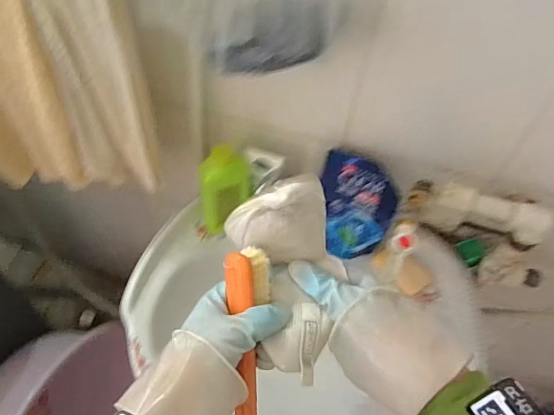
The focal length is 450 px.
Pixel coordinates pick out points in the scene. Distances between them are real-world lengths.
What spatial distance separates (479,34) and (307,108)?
22.0cm

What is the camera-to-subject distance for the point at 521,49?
0.50 metres

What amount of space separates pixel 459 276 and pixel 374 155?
22.8 cm

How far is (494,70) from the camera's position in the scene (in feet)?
1.74

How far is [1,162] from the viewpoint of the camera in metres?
0.68

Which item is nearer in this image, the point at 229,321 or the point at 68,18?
the point at 229,321

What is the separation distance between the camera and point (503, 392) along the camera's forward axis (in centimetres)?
30.4

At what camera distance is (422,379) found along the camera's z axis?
14.08 inches

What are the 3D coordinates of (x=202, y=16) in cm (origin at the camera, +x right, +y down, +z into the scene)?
(-7.9, -19.6, 45.6)

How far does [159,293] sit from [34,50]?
15.49 inches

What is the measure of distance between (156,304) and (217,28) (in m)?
0.43

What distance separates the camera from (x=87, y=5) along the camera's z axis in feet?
1.46

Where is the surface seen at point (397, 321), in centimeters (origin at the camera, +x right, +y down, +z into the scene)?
(9.1, 8.9, 37.2)

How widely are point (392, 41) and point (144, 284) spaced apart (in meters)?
0.48

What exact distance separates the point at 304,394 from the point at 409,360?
2.005 ft

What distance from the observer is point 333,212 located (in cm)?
70.6

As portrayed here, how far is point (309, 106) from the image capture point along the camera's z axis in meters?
0.64

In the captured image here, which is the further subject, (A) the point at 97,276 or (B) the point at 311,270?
(A) the point at 97,276

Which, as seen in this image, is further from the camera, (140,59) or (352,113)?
(352,113)

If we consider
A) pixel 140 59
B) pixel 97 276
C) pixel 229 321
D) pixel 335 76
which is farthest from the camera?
pixel 97 276

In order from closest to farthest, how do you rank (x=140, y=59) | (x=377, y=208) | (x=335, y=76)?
(x=140, y=59) → (x=335, y=76) → (x=377, y=208)

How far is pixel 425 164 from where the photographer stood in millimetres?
670

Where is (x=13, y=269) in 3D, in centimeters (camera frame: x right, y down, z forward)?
(-99.4, 23.6, 155.2)
